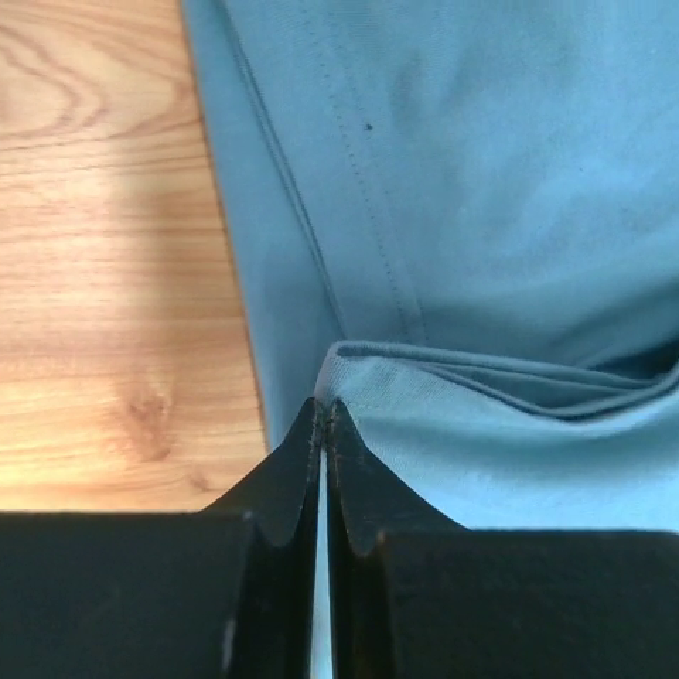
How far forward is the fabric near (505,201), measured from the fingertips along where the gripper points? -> Approximately 48 mm.
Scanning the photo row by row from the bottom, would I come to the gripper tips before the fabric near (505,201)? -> Yes.
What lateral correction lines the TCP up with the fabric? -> From here, 50 mm right.
